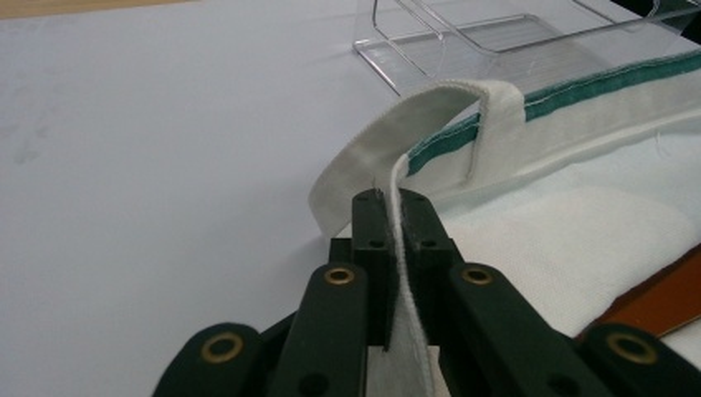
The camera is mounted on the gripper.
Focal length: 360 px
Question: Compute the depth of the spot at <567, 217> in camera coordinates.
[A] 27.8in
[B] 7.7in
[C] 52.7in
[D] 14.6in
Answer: B

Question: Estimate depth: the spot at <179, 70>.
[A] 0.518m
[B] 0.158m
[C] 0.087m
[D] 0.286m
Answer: D

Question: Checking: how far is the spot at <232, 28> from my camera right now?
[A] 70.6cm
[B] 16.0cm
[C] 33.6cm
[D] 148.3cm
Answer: C

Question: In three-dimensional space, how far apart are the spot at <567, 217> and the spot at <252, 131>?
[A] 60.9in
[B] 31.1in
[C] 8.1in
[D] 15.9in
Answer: C

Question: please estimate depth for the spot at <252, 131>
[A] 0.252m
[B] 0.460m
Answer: A

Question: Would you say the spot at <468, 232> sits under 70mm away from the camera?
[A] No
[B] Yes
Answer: A

